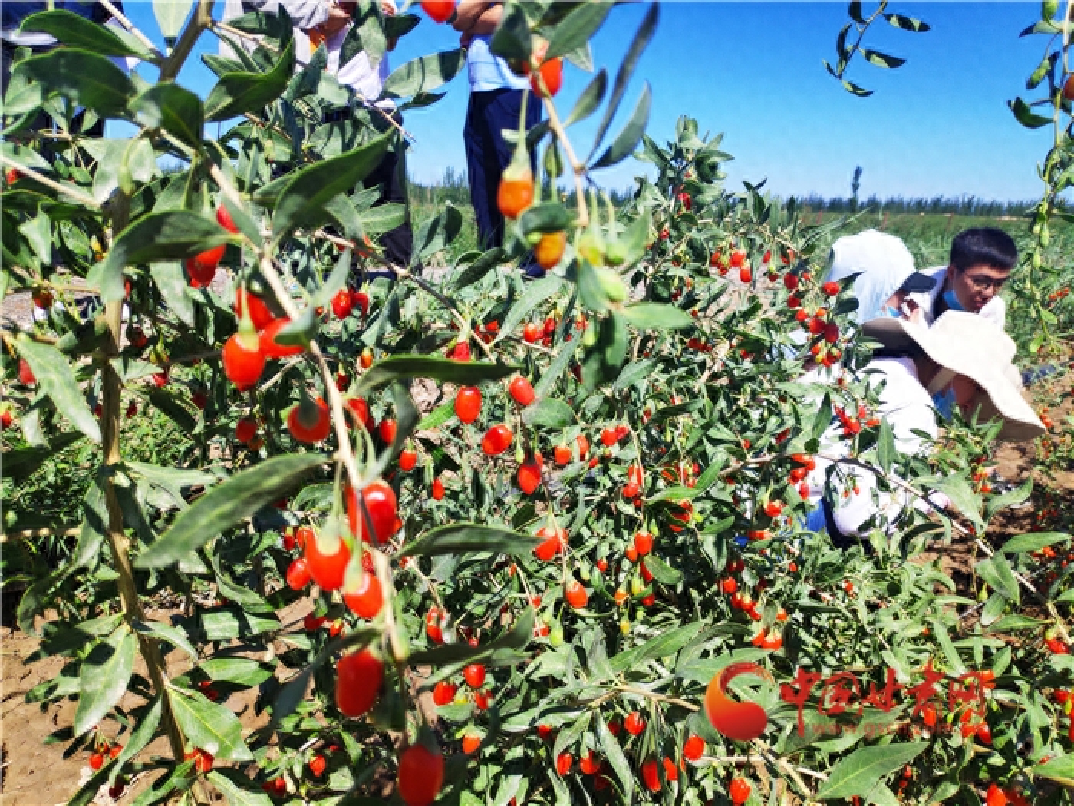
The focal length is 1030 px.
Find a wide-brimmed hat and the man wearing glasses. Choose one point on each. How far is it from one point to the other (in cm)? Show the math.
Wide-brimmed hat: at (970, 361), depth ≈ 230.8 cm
Man wearing glasses: at (971, 277), depth ≈ 248.7 cm
Offset across the image ≈ 22.5 cm
Depth offset = 248.7 − 230.8 = 17.9 cm
Distance = √(offset across the image² + depth offset²) = √(22.5² + 17.9²) = 28.8 cm
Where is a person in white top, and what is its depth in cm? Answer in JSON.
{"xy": [915, 412], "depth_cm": 218.2}
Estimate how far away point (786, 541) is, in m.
1.688
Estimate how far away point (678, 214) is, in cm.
171.0
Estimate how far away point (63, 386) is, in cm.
110.7
